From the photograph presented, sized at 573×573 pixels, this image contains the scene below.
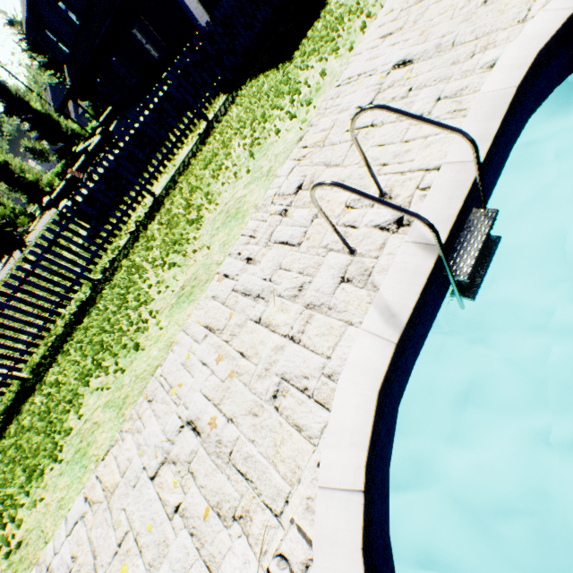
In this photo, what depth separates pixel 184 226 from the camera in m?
5.52

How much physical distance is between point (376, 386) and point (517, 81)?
291 cm

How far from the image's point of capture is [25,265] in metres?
16.0

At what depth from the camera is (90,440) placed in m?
3.96

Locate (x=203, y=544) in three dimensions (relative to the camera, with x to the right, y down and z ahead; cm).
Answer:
(-65, 202, 224)

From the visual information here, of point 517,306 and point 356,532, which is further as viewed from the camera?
point 517,306

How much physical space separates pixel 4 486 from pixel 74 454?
1944mm

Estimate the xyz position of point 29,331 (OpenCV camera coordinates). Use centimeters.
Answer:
(-584, 103, 650)

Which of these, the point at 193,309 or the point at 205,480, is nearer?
the point at 205,480

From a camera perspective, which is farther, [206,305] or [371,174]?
[206,305]

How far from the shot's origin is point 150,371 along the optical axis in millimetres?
3906

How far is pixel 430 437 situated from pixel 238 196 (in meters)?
4.37

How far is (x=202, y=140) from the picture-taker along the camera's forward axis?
7.42m

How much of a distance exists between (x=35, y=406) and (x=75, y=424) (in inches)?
76.3

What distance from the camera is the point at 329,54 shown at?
5293 mm

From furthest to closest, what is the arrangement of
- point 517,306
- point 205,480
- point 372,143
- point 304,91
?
1. point 304,91
2. point 517,306
3. point 372,143
4. point 205,480

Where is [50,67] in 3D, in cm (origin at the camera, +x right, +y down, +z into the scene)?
(-2142, -1988, 2602)

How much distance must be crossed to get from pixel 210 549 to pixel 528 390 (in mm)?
3798

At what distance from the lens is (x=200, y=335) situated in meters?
3.54

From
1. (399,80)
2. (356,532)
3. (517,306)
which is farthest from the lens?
(517,306)

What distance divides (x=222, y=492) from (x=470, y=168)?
338cm

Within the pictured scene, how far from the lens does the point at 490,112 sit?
2533 millimetres

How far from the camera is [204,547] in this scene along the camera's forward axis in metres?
2.23
